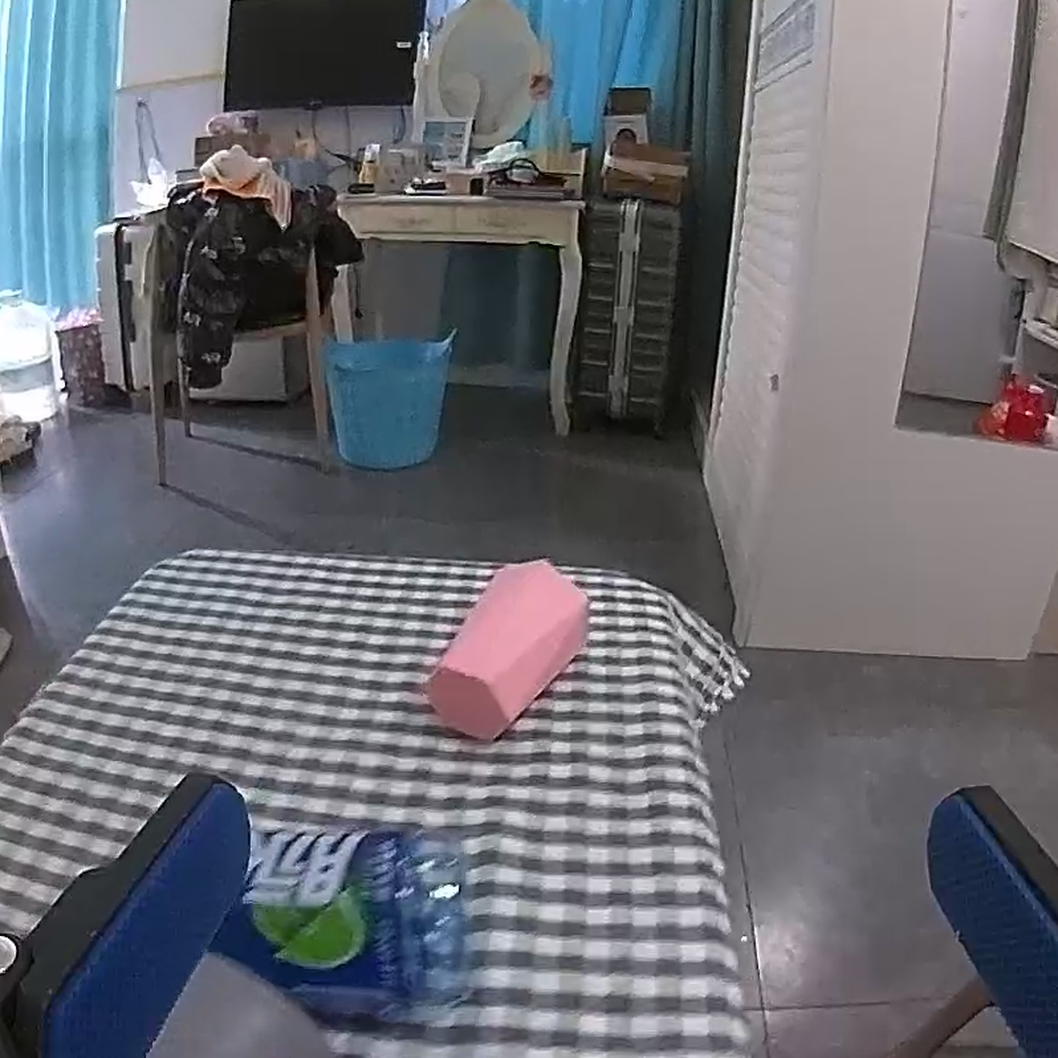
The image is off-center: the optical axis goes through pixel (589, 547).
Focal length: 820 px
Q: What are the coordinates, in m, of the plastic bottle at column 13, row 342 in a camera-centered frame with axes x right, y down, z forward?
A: [-1.970, -0.699, 2.217]
